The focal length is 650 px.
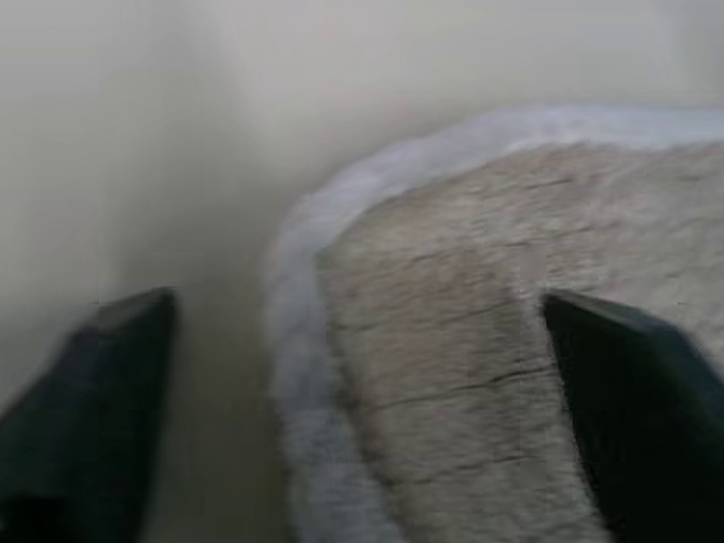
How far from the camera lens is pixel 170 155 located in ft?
0.390

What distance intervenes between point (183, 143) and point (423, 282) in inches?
2.05

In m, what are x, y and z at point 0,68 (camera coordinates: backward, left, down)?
(-0.116, 0.068, -0.038)

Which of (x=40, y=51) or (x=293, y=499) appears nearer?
(x=293, y=499)

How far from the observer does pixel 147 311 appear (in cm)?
9.1

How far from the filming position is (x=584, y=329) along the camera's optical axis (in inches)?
3.62

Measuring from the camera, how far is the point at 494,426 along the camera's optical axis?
0.102 meters

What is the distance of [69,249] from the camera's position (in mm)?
104

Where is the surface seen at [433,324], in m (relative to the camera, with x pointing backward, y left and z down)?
(-0.109, -0.012, 0.009)

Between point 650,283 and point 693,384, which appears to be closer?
point 693,384

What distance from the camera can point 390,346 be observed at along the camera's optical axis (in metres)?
0.105

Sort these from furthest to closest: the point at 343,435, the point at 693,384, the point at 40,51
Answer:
the point at 40,51, the point at 343,435, the point at 693,384

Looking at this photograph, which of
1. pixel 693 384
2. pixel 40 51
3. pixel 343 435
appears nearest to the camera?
pixel 693 384

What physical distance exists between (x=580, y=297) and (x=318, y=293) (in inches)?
1.59

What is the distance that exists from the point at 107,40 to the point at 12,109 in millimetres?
26

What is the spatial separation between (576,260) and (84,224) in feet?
0.296

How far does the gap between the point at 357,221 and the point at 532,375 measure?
40 mm

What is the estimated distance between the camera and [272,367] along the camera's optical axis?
0.332ft

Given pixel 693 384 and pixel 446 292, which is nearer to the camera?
pixel 693 384

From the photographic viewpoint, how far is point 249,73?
0.136 meters

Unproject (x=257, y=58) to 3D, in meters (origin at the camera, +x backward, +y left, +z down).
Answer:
(-0.139, 0.023, -0.046)

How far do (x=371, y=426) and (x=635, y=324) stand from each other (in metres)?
0.039

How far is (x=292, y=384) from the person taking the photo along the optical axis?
9.9cm
